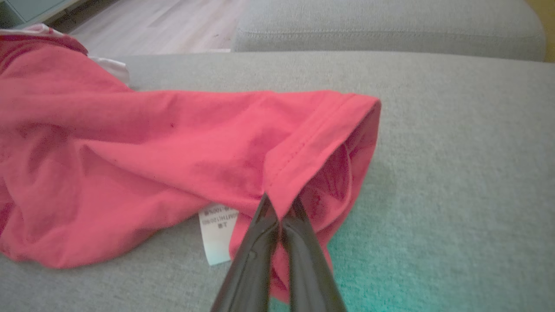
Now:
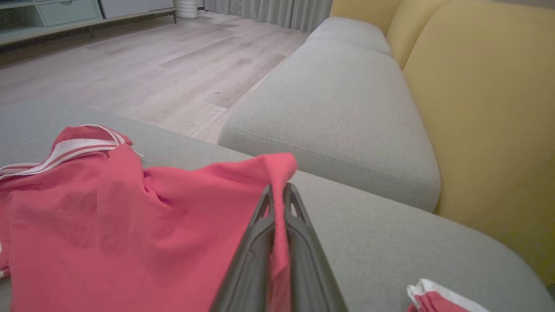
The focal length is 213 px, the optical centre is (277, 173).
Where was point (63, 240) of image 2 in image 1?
[40, 178]
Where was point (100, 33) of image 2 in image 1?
[81, 15]
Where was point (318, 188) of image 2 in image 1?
[393, 54]
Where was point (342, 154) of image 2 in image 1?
[402, 22]
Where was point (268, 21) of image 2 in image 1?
out of view
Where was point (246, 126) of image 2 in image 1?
[260, 27]
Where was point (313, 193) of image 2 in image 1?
[389, 59]
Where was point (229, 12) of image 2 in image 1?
out of view
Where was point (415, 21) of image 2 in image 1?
out of view
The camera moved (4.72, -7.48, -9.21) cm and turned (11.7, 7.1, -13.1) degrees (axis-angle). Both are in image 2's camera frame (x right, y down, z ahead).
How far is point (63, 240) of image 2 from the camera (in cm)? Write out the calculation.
Match in image 1: (40, 178)
Lens distortion: too large to triangulate
Estimated depth ≈ 20.1 cm
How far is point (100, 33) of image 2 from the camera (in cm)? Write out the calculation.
Match in image 1: (81, 15)
Lens distortion: too large to triangulate
Estimated depth ≈ 193.0 cm
